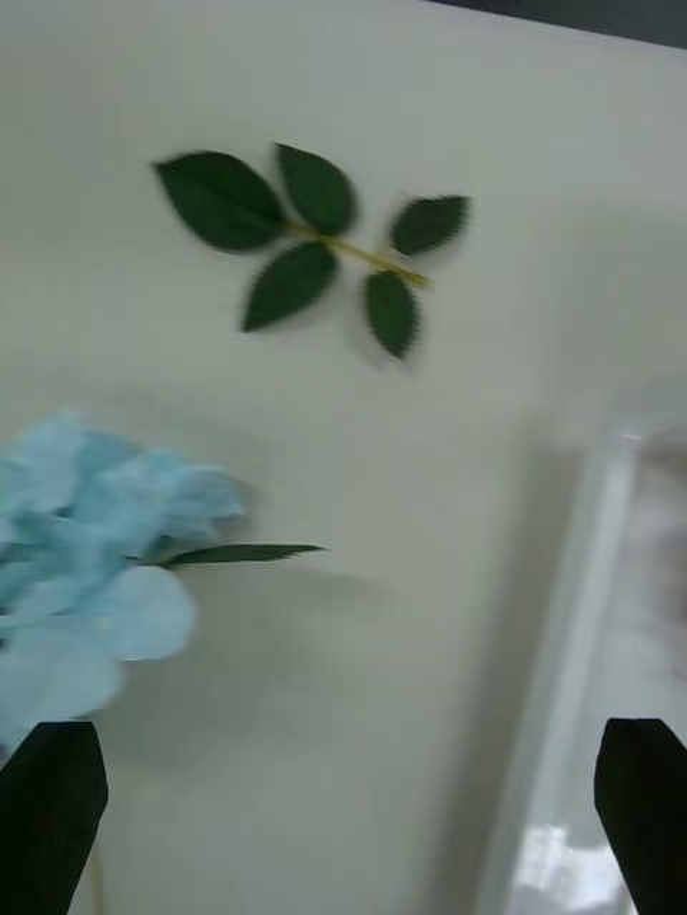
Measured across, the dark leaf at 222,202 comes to 4.5 cm.
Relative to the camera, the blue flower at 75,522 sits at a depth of 21.3 cm.
